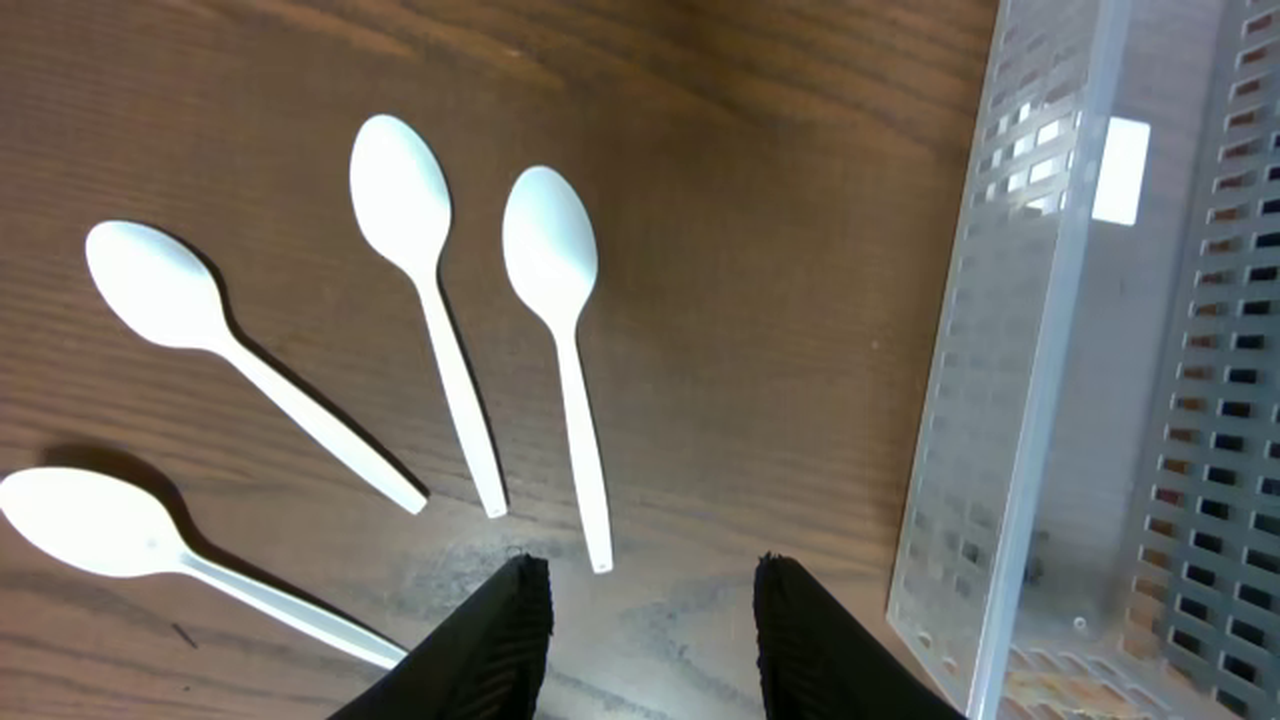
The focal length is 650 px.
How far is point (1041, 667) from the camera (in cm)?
27.2
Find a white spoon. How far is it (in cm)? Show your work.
Location: (549, 241)
Edge pixels: (533, 169), (612, 565)
Size in the image = sqrt((612 - 533)**2 + (565 - 169)**2) = 404 px
True size ~ 16.9 cm
Depth = focal length * true size / size in the image = 650 * 16.9 / 404 = 27.2 cm
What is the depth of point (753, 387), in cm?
27.8
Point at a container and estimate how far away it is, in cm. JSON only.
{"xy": [1087, 591], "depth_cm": 29.2}
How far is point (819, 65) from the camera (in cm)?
27.8
